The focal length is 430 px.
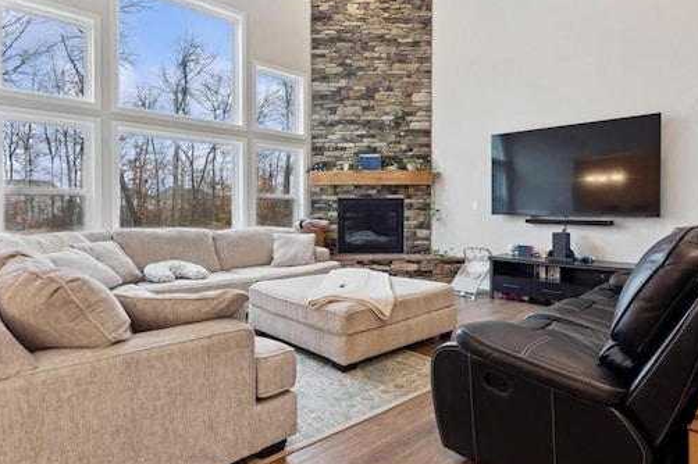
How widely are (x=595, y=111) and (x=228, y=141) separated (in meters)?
4.23

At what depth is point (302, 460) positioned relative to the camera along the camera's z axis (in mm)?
1851

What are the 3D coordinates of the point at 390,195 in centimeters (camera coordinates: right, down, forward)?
(58, -52, 592)

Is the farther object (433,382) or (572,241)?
(572,241)

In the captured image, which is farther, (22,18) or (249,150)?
(249,150)

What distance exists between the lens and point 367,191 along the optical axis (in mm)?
5945

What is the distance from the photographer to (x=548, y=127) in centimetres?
474

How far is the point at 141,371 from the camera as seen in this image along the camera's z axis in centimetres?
147

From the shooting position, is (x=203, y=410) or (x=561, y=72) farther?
(x=561, y=72)

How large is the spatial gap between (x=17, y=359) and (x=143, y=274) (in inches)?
111

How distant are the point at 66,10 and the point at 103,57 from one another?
0.47 m

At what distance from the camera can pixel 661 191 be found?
3970 mm

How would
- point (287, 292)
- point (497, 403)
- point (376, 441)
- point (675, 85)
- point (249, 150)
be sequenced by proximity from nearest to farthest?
point (497, 403)
point (376, 441)
point (287, 292)
point (675, 85)
point (249, 150)

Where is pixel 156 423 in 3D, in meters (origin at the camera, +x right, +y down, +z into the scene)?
(-0.65, 0.65, 1.51)

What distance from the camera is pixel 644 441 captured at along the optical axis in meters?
1.25

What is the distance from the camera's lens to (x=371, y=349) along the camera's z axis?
2.83 m

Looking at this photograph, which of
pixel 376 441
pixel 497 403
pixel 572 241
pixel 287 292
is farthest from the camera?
pixel 572 241

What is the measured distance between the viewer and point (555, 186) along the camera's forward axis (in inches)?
180

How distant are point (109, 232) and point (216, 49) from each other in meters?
2.58

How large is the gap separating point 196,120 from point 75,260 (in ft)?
7.65

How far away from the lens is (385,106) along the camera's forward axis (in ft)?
19.7

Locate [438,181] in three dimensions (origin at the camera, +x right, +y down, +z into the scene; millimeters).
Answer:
(1259, -712, 5887)

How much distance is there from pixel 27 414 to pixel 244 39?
5.04 meters
